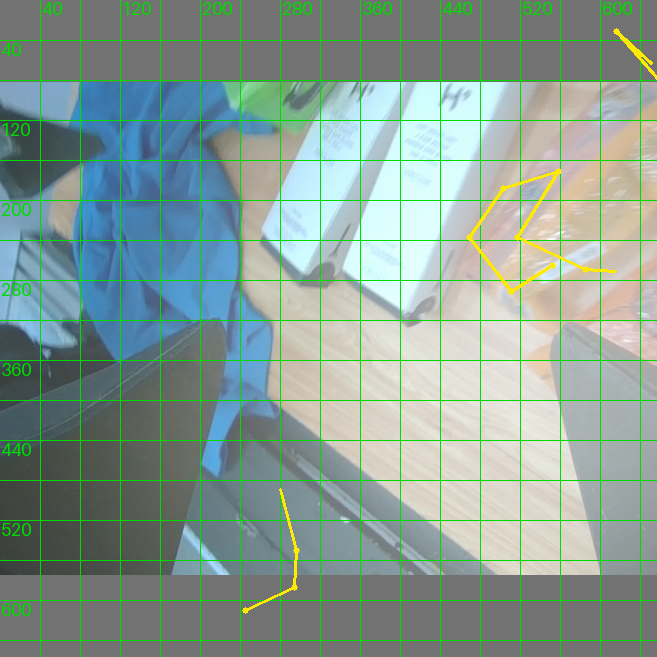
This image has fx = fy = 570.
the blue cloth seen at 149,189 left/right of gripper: left
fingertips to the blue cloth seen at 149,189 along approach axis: 0.287m
